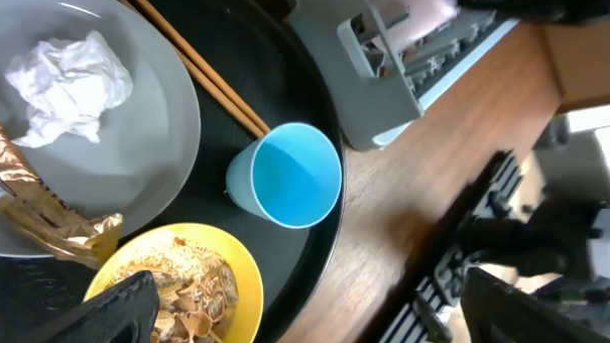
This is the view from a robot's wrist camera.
- Please tell me the depth of the spot at pixel (x=508, y=310) as seen from the camera. Use cm.
- Roughly 7.3 cm.
- Please tell me the depth of the round black tray at (x=302, y=90) as seen from the camera. Use cm.
- Roughly 35.2 cm.
- Please tell me the depth of the spot at pixel (x=418, y=71) as seen from the camera. Use cm.
- Roughly 42.2 cm.
- Please tell me the depth of the spot at pixel (x=401, y=269) as seen from the camera. Use cm.
- Roughly 41.5 cm.
- Please tell me the depth of the plate at (x=141, y=151) as seen from the camera. Use cm.
- Roughly 26.6 cm.
- Please tell me the depth of the spot at pixel (x=320, y=42) as seen from the camera. Use cm.
- Roughly 33.2 cm.
